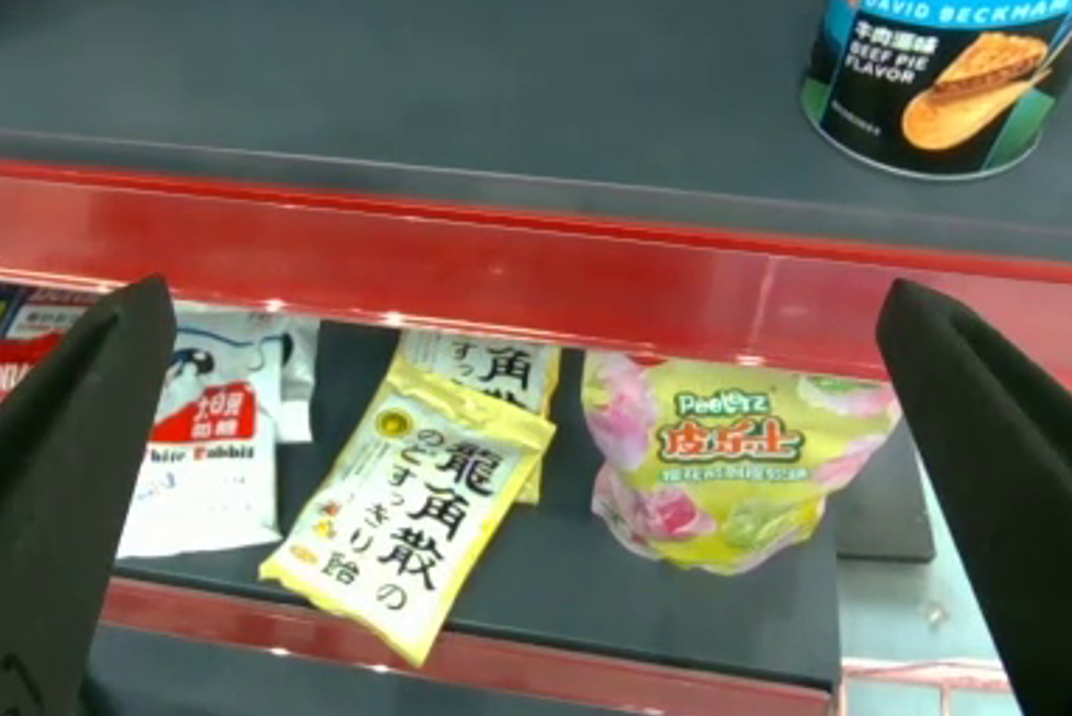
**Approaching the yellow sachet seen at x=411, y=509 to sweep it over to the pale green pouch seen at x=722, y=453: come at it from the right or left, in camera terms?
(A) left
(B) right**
A

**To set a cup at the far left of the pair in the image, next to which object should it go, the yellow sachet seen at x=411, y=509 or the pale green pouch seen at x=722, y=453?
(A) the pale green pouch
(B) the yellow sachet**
B

